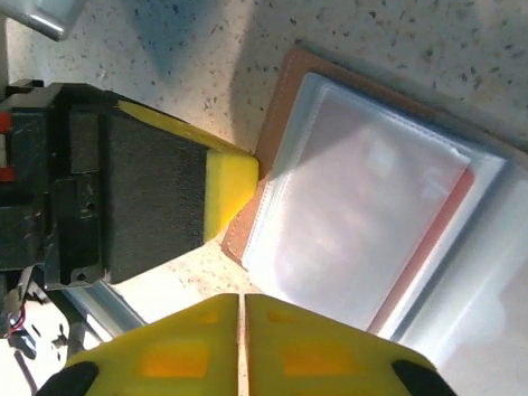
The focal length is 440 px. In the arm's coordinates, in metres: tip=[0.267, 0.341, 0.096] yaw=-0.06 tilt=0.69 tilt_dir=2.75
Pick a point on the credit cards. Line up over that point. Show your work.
Credit cards: pixel (363, 199)
Where the gripper would land: (372, 213)
Offset right in the image: about -0.004 m
Offset up in the image: about 0.004 m
Image right, in the arm's axes = (cos(yaw), sin(yaw)) = (cos(-0.06), sin(-0.06)) = (0.998, -0.060)
Image up, in the arm's axes = (-sin(yaw), cos(yaw)) = (0.060, 0.998)
Move = offset right * image right + offset up * image up = -0.004 * (0.998, -0.060) + 0.004 * (0.060, 0.998) = (-0.004, 0.004) m
Goal = tip + move = (0.267, 0.341) + (-0.004, 0.004) = (0.263, 0.345) m
Distance to move = sqrt((-0.004)^2 + 0.004^2) = 0.006 m
Lined up already (within 0.02 m)? 0.006 < 0.02, so yes
